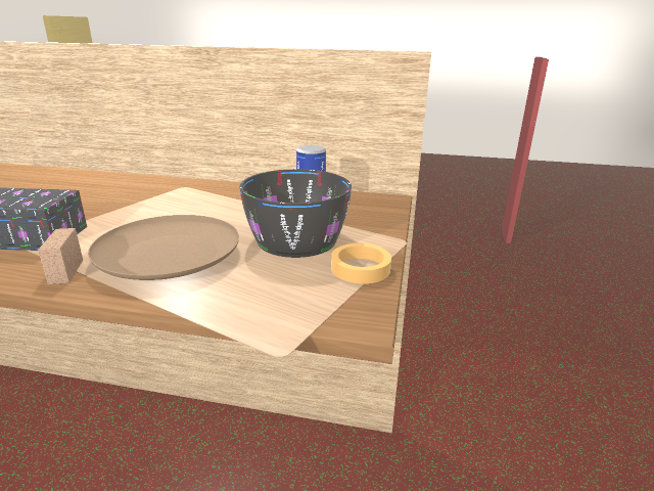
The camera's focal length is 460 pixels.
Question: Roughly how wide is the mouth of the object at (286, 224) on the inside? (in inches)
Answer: 7.4

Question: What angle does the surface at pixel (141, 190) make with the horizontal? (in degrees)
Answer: 0

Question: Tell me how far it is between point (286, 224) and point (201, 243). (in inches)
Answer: 7.3

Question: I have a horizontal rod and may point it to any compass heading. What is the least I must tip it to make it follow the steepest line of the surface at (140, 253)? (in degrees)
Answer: 0

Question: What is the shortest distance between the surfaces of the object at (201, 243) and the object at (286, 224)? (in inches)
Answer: 0.9

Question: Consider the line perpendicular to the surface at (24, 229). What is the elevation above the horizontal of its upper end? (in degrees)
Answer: 0

